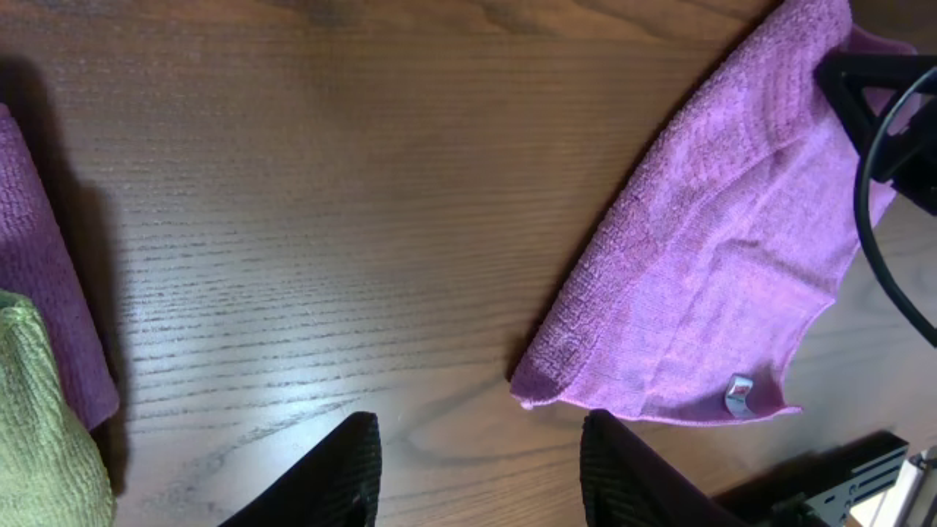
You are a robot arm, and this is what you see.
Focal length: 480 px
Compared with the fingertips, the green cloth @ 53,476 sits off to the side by one hundred forty-three millimetres to the left.
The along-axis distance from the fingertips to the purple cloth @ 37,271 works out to seventy millimetres.
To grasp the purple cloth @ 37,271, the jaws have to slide left.
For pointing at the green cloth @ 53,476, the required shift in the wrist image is down.
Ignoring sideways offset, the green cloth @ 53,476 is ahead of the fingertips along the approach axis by forty-two millimetres.
